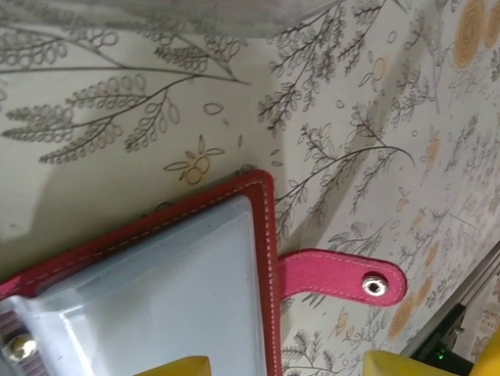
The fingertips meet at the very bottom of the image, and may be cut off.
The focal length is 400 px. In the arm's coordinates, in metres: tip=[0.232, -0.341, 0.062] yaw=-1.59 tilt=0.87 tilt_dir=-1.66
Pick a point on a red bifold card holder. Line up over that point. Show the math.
Red bifold card holder: at (191, 280)
Spot straight below the gripper: (191, 309)
Offset right in the image ≈ 0.002 m
Offset up in the image ≈ 0.010 m
Image right, in the arm's axes = (cos(yaw), sin(yaw)) = (cos(-1.59), sin(-1.59)) = (-0.019, -1.000)
Image up, in the arm's axes = (-sin(yaw), cos(yaw)) = (1.000, -0.019)
Move = offset right × image right + offset up × image up = 0.002 × (-0.019, -1.000) + 0.010 × (1.000, -0.019) = (0.010, -0.002) m
New position = tip + move = (0.232, -0.341) + (0.010, -0.002) = (0.242, -0.343) m
Distance to move = √(0.010² + (-0.002)²) = 0.010 m
Lined up already (within 0.02 m)? 0.010 < 0.02, so yes
